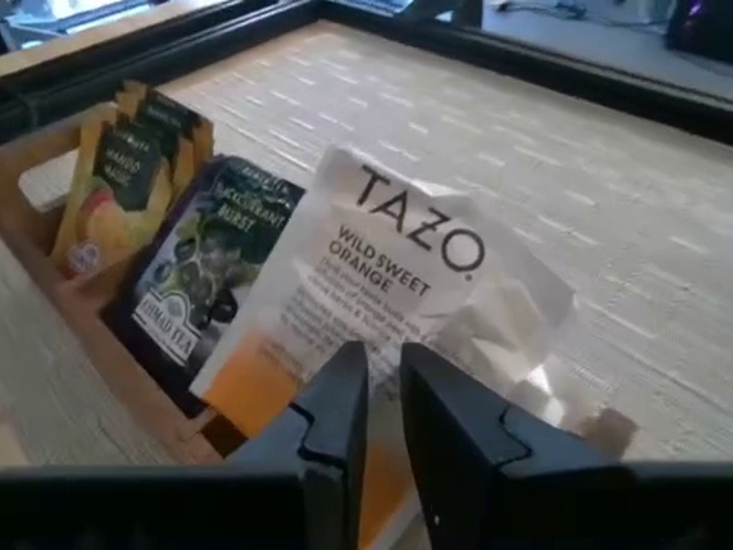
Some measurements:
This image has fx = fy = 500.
Find out if the point at (x=41, y=333) is farther than 52 centimetres from the camera
(yes/no) No.
What's the depth of the point at (x=31, y=370) in this frame (centimetres)? Close to 19.9 centimetres.
What's the camera depth reading for the point at (x=484, y=440) (centimetres)? It's 6.5 centimetres away.
I want to know how far the point at (x=209, y=107) is from the camera. [centimetres] 35.7 centimetres.
